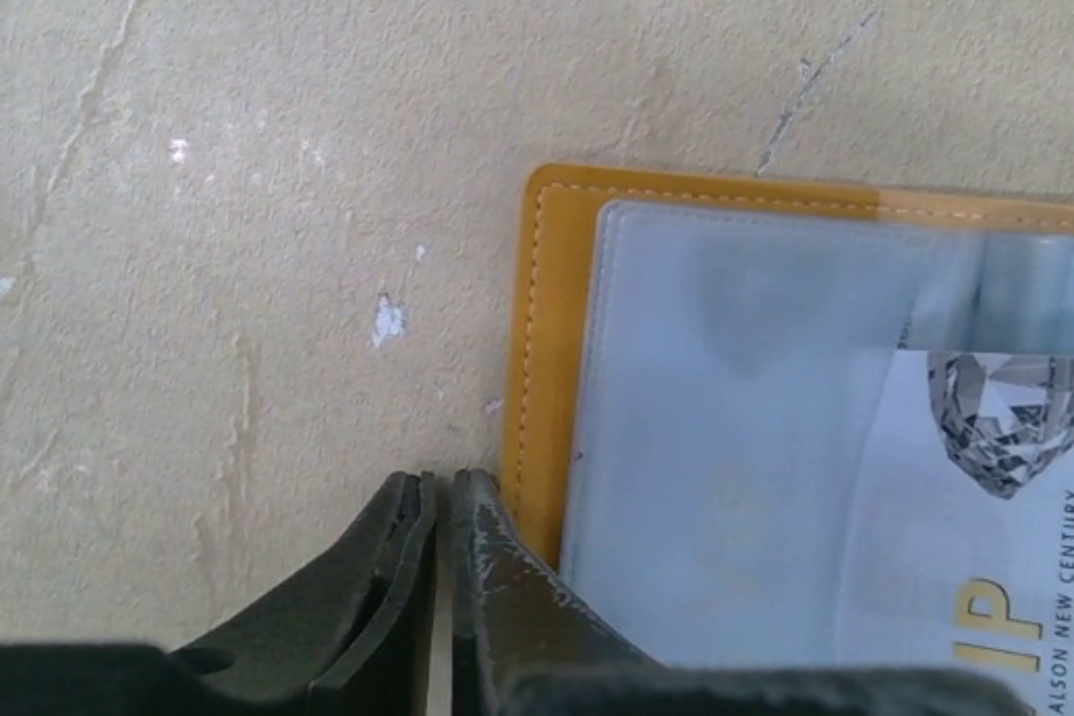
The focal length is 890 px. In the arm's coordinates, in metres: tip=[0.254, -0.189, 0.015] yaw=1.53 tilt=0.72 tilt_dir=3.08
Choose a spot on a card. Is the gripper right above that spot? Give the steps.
Card: pixel (1054, 509)
Where the gripper would land: (444, 485)
Error right in the image ≈ 0.096 m
Error up in the image ≈ 0.001 m
Image right, in the arm's axes = (cos(yaw), sin(yaw)) = (cos(1.53), sin(1.53)) = (0.041, 0.999)
Image up, in the arm's axes = (-sin(yaw), cos(yaw)) = (-0.999, 0.041)
Move = error right × image right + error up × image up = 0.096 × (0.041, 0.999) + 0.001 × (-0.999, 0.041) = (0.003, 0.096) m
Target = tip + move = (0.254, -0.189) + (0.003, 0.096) = (0.257, -0.093) m
Length of the move = √(0.003² + 0.096²) = 0.096 m
Lined up (within 0.02 m)? 0.096 ≥ 0.02, so no
